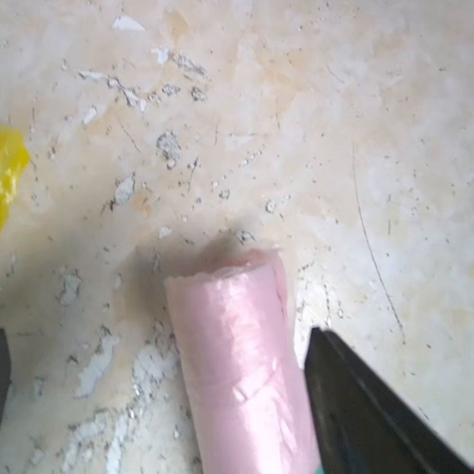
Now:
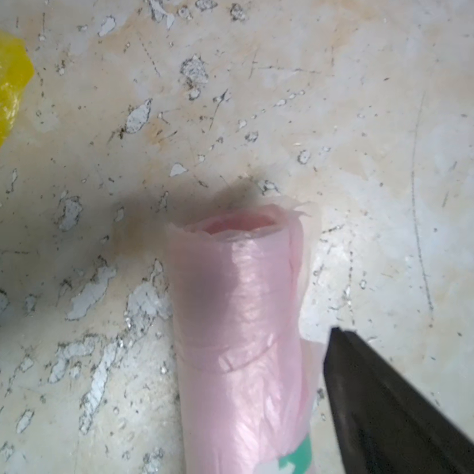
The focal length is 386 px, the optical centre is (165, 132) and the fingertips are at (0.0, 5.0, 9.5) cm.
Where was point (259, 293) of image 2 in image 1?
[258, 321]
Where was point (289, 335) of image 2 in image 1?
[289, 360]
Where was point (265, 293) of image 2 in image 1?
[263, 321]
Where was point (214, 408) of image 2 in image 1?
[236, 442]
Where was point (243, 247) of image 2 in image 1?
[238, 280]
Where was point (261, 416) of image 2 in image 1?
[279, 441]
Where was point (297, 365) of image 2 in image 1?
[301, 388]
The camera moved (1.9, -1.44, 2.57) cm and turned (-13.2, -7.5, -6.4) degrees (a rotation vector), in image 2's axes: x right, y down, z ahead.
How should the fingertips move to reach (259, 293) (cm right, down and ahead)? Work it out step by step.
Match in image 1: (258, 321)
Lens distortion: small
Without the rotation = (258, 321) rotated by (13.2, 7.5, 6.4) degrees = (287, 236)
Shift in y = 236 - 293 = -57 px
Pixels from centre = 236 - 132 = 104 px
Depth = (focal length × move down - pixels from centre × move ahead) / shift = (386 × (-1.44) - 104 × 2.57) / (-57) = (-555.84 - 267.28) / (-57) = -823.12 / (-57) = 14.4 cm
Right of the camera ≈ 3.5 cm
Down from the camera ≈ 5.6 cm
Offset = (right, down, depth) - fingertips = (3.5, 5.6, 14.4) - (0.0, 5.0, 9.5) = (3.5, 0.6, 4.9) cm
Between the fingers? no
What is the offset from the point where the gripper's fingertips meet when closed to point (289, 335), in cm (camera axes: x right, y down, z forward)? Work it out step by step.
Match in image 1: (289, 360)
Lens distortion: small
Without the rotation = (289, 360) rotated by (13.2, 7.5, 6.4) degrees = (311, 274)
Shift in y = 274 - 335 = -61 px
Pixels from centre = 274 - 132 = 142 px
Depth = (focal length × move down - pixels from centre × move ahead) / shift = (386 × (-1.44) - 142 × 2.57) / (-61) = (-555.84 - 364.94) / (-61) = -920.78 / (-61) = 15.1 cm
Right of the camera ≈ 4.9 cm
Down from the camera ≈ 7.4 cm
Offset = (right, down, depth) - fingertips = (4.9, 7.4, 15.1) - (0.0, 5.0, 9.5) = (4.9, 2.4, 5.6) cm
Between the fingers? no
